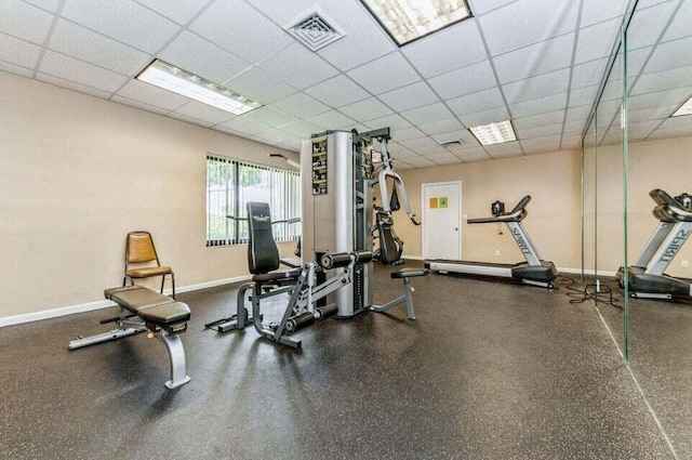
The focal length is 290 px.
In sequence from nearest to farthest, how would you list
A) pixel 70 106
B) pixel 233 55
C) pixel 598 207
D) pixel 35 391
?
1. pixel 35 391
2. pixel 233 55
3. pixel 70 106
4. pixel 598 207

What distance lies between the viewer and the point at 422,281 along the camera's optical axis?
5.27 m

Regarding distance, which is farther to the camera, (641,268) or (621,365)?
(641,268)

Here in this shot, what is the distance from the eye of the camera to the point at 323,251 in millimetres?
3346

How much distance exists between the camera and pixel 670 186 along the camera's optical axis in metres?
3.42

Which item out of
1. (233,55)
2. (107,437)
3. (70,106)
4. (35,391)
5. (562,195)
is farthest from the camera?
(562,195)

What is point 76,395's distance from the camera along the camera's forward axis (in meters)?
1.77

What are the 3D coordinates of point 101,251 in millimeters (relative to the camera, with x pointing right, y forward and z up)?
(-3049, 3609, -269)

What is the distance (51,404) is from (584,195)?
7.30 m

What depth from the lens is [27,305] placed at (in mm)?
3096

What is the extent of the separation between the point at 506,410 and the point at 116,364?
2.67m

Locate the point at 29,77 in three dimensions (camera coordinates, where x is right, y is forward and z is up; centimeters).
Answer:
(-333, 305, 161)

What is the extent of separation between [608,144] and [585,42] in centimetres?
189

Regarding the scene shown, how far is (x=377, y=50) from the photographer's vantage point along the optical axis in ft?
8.55

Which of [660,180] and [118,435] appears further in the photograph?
[660,180]

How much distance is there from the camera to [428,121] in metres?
4.37

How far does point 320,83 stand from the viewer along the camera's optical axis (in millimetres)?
3223

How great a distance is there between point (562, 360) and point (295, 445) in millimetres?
2055

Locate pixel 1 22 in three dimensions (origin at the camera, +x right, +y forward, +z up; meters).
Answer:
(-2.62, 2.21, 1.58)

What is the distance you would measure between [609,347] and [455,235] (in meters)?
5.03

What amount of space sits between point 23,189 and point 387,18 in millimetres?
4026

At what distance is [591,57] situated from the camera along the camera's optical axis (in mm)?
2686
